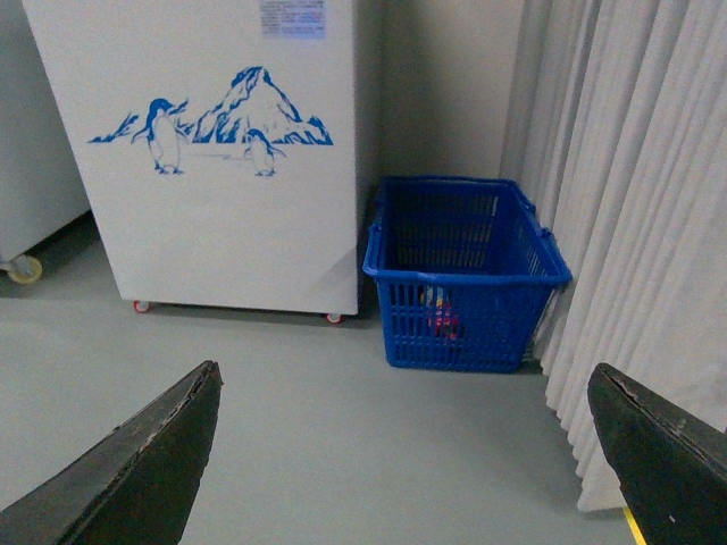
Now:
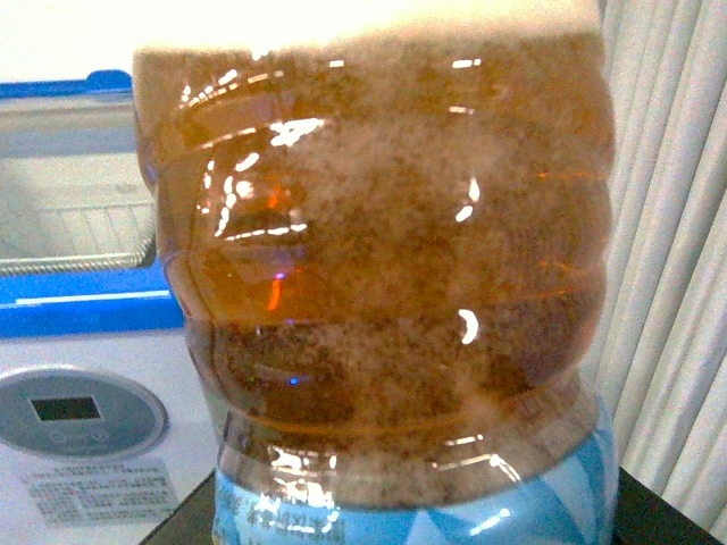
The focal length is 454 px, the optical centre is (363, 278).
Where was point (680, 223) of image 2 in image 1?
out of view
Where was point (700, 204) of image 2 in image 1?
out of view
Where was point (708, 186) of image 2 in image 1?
out of view
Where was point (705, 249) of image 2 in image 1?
out of view
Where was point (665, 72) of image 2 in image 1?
out of view
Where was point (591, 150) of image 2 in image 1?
out of view
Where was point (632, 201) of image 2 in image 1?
out of view
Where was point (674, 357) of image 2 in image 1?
out of view
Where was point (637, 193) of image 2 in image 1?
out of view
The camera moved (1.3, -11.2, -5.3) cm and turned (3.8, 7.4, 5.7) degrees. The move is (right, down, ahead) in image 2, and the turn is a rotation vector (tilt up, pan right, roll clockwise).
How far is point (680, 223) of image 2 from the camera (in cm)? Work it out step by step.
In image 1: out of view, so can't triangulate
Estimated depth: about 39.6 cm
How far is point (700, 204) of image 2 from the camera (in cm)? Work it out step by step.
In image 1: out of view, so can't triangulate
Estimated depth: about 37.5 cm
